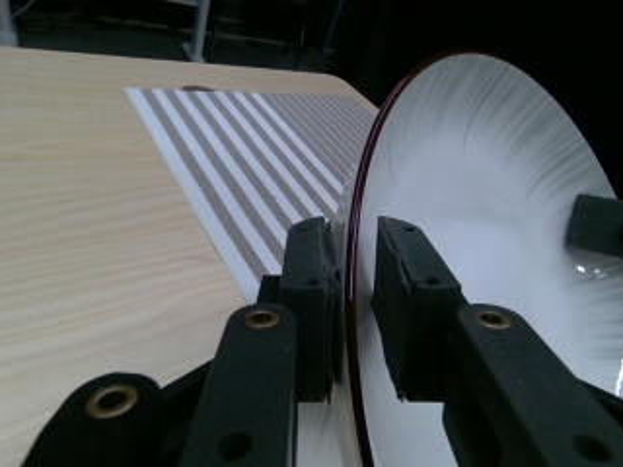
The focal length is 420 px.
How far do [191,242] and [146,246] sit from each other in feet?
0.10

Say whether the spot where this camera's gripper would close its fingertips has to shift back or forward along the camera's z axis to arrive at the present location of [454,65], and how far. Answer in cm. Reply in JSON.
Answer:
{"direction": "forward", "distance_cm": 2.7}

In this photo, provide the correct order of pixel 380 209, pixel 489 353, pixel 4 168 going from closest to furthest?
pixel 489 353
pixel 380 209
pixel 4 168

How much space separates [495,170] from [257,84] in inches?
15.62

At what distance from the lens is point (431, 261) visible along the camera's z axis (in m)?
0.08

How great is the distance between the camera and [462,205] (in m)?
0.17

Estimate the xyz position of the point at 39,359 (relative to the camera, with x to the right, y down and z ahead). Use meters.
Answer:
(-0.129, 0.060, 0.201)

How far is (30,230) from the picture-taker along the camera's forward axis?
253 millimetres

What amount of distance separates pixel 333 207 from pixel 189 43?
82.13 inches

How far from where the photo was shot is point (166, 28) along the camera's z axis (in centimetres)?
218.8

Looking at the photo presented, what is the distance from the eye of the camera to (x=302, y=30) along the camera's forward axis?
2384 mm

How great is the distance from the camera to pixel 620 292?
0.19m

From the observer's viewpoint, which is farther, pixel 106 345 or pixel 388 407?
pixel 106 345

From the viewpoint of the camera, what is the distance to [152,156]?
0.34m

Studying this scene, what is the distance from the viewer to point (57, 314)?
220mm

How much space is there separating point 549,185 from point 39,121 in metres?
0.36

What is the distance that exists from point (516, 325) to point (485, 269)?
0.11 metres

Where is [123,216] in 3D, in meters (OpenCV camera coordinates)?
(-0.127, -0.011, 0.285)

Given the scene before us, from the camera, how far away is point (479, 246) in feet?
0.57

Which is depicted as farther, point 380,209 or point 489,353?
point 380,209

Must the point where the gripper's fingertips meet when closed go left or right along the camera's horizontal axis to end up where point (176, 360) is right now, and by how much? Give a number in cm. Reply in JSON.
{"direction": "left", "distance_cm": 8.1}

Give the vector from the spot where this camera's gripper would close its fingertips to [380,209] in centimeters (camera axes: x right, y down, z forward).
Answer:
(1.2, -1.5, 2.5)

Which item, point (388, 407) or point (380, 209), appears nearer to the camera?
point (388, 407)

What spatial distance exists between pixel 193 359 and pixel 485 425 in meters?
0.19

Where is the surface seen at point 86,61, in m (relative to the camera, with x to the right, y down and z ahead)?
(-0.227, -0.174, 0.426)

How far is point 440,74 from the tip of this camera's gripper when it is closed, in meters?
0.07

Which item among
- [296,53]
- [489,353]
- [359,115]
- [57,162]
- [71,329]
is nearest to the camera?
[489,353]
